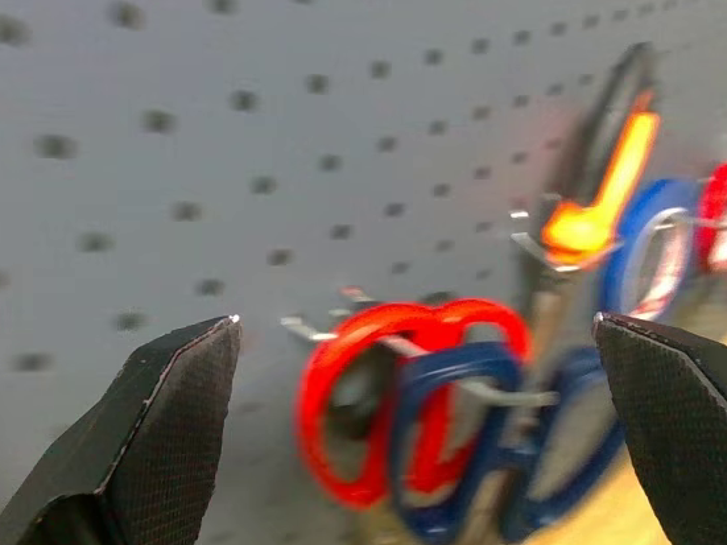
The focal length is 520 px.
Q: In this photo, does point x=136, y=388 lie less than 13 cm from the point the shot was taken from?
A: Yes
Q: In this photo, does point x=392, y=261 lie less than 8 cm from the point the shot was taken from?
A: No
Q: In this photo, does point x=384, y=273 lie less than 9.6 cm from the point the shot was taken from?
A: No
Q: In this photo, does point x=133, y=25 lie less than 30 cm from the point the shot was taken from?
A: Yes
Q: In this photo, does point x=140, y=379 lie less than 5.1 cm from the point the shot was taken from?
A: No
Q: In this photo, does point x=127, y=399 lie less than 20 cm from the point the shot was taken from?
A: Yes
